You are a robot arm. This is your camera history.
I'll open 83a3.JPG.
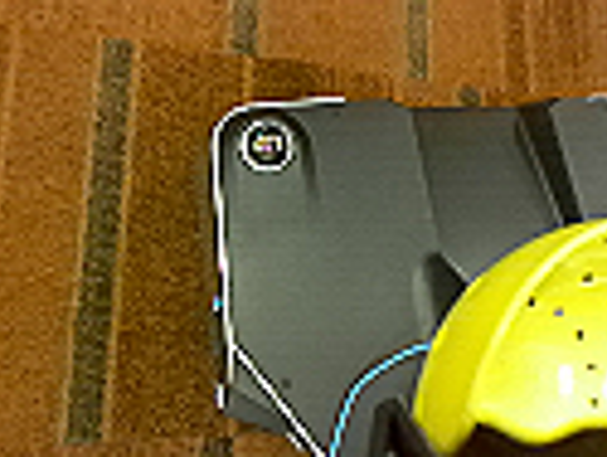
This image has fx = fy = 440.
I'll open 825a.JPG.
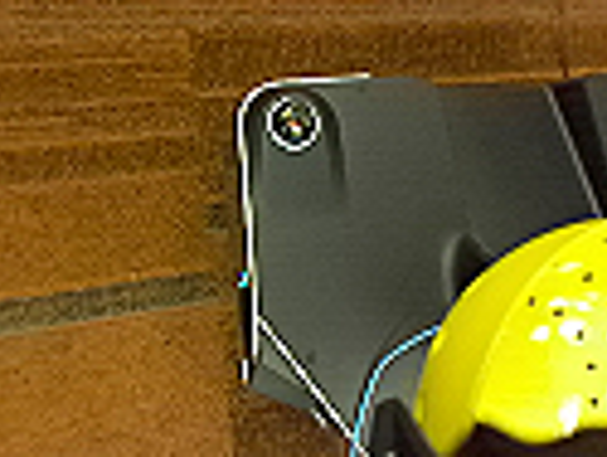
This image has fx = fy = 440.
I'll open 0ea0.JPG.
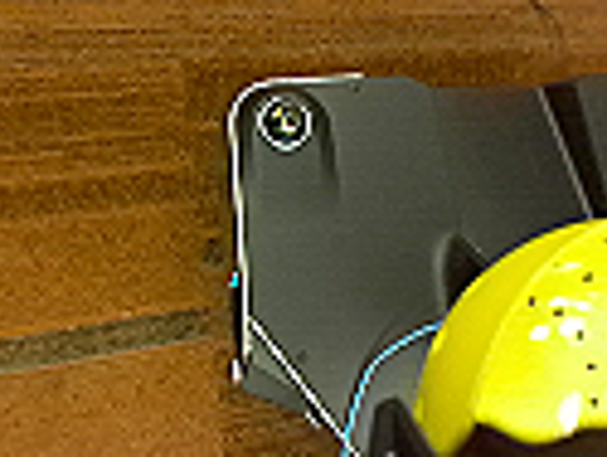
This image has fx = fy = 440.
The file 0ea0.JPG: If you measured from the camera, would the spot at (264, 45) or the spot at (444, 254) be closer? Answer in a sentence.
Of the spot at (264, 45) and the spot at (444, 254), the one in front from the camera's view is the spot at (444, 254).
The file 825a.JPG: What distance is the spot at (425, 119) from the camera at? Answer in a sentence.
The estimated depth of the spot at (425, 119) from the camera is 19.2 inches.
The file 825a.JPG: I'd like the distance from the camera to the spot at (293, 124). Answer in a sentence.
Relative to the camera, the spot at (293, 124) sits at a depth of 18.2 inches.
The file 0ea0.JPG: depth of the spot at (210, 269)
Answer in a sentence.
Seen from the camera, the spot at (210, 269) lies at a depth of 28.0 inches.
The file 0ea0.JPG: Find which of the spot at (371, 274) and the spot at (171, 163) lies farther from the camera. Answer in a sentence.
When the spot at (371, 274) and the spot at (171, 163) are compared by camera distance, the farther is the spot at (171, 163).
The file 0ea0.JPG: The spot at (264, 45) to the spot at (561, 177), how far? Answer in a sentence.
A straight line from the spot at (264, 45) to the spot at (561, 177) would be 20.7 inches long.
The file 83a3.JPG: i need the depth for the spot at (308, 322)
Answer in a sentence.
Measured from the camera, the spot at (308, 322) is 16.5 inches away.
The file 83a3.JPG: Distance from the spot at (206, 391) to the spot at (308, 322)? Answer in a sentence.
A straight line from the spot at (308, 322) to the spot at (206, 391) would be 13.6 inches long.
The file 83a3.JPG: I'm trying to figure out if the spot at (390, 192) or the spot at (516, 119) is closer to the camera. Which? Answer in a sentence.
Between the spot at (390, 192) and the spot at (516, 119), the one that comes first in depth is the spot at (390, 192).
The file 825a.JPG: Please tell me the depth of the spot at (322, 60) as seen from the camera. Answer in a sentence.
The spot at (322, 60) is at a depth of 30.7 inches.
